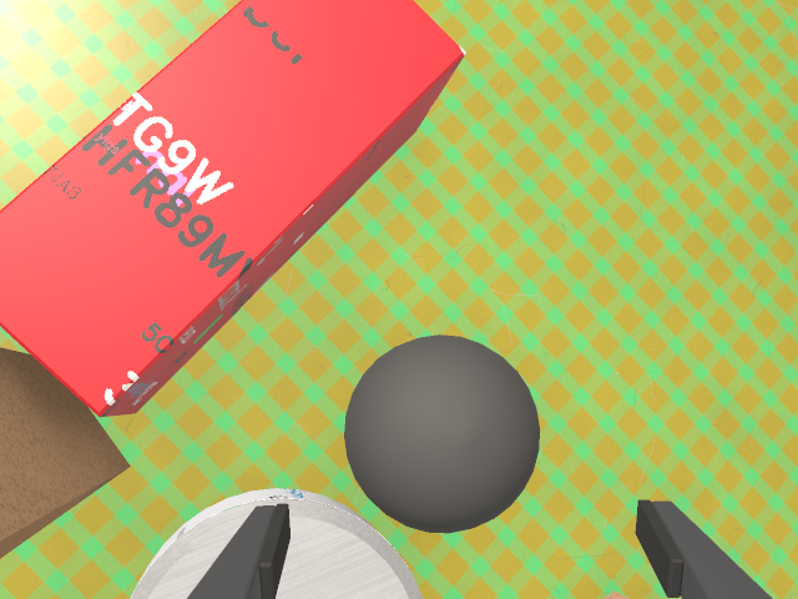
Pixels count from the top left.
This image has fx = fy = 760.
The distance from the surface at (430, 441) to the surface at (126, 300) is 8.2 cm.
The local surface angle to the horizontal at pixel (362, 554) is 0°.
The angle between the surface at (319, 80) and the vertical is 90°.
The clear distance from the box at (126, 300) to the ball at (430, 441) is 4.1 cm.
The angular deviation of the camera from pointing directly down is 14°.
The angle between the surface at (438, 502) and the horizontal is 40°.
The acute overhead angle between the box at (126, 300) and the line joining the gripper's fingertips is 47°.
